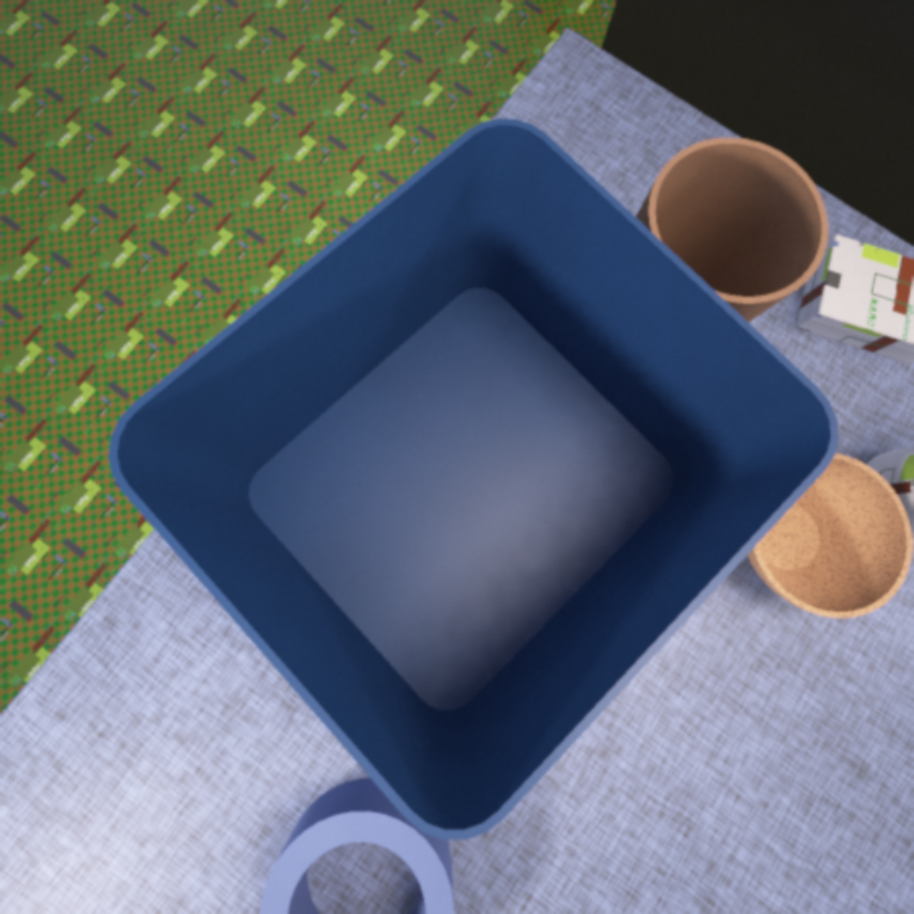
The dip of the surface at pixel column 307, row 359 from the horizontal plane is 90°.
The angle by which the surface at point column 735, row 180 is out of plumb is 1°.
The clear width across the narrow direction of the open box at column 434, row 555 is 215 mm.
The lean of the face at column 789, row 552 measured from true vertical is 90°.
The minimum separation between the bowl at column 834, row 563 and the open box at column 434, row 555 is 31 mm.
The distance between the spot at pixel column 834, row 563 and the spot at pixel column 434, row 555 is 276 mm.
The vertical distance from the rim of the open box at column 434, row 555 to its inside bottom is 162 mm.
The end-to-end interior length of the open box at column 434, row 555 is 240 mm.
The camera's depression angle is 80°.
